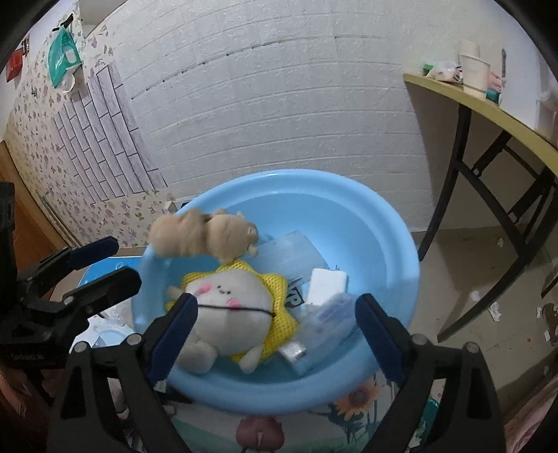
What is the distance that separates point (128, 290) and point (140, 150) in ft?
2.619

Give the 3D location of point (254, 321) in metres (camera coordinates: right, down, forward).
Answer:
(-0.017, 0.065, 0.152)

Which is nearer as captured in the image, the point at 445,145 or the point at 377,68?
the point at 377,68

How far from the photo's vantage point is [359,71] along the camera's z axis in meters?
0.429

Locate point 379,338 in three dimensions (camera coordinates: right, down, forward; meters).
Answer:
(0.044, 0.045, 0.077)

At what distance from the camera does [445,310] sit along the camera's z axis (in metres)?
0.622

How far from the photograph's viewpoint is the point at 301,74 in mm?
460

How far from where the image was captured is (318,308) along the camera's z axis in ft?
0.549

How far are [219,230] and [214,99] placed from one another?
53.4 centimetres

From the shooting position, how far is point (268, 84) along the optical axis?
0.491 metres

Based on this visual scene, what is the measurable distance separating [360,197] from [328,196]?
0.042m

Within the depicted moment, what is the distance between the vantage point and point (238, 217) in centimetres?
22.1

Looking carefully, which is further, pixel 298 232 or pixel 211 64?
pixel 211 64

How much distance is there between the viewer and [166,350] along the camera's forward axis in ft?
0.227

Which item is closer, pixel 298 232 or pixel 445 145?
pixel 298 232

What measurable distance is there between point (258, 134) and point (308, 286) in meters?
0.544

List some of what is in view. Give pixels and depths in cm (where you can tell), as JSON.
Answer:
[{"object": "white block", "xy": [326, 282], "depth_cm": 21.3}, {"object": "blue basin", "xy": [391, 223], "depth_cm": 16.7}, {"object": "clear plastic bottle", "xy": [321, 328]}, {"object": "tan plush toy", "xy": [206, 233], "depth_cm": 20.3}, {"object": "clear box", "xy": [296, 254]}]

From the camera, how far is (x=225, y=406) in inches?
3.47
